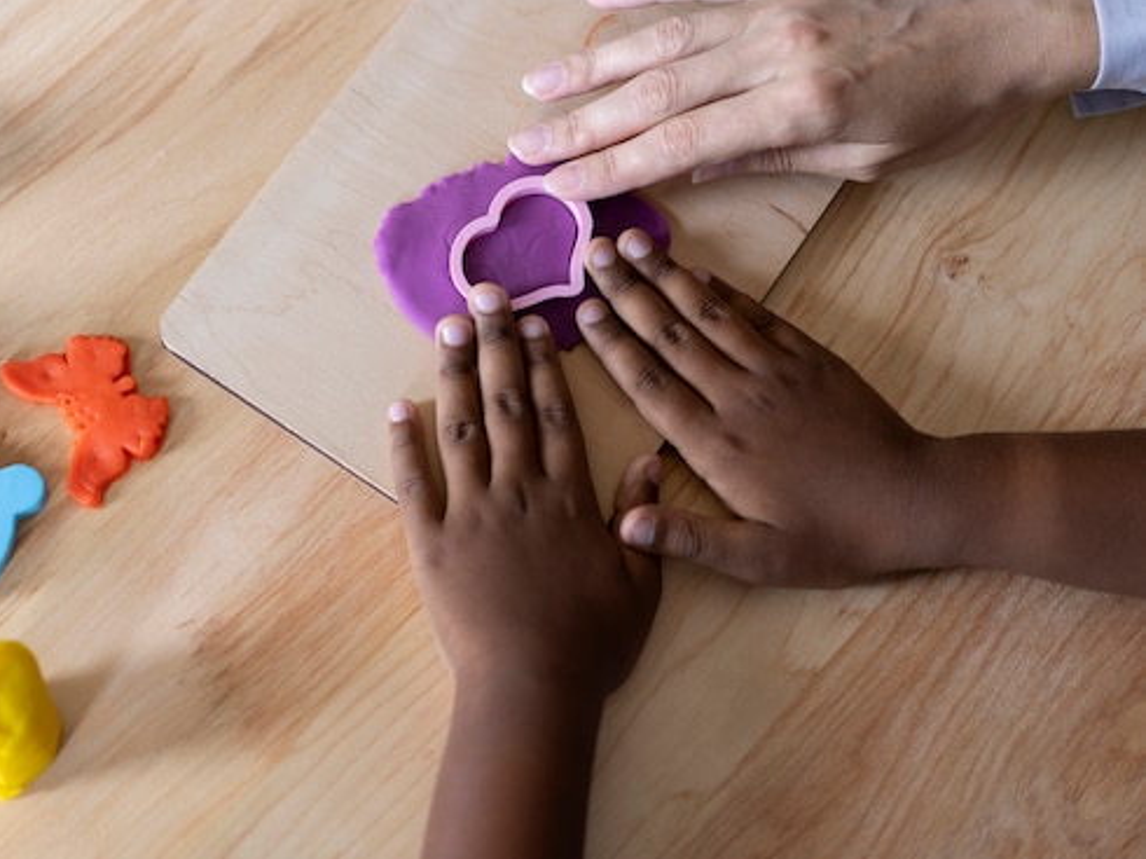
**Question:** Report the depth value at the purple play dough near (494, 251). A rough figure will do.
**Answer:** approx. 69 cm

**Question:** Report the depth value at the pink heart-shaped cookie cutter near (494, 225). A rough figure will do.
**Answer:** approx. 68 cm

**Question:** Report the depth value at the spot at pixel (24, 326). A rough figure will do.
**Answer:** approx. 67 cm

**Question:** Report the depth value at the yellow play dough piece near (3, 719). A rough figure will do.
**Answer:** approx. 61 cm

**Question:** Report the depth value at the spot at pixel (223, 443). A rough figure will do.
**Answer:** approx. 66 cm

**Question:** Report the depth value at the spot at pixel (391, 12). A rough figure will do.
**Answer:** approx. 72 cm

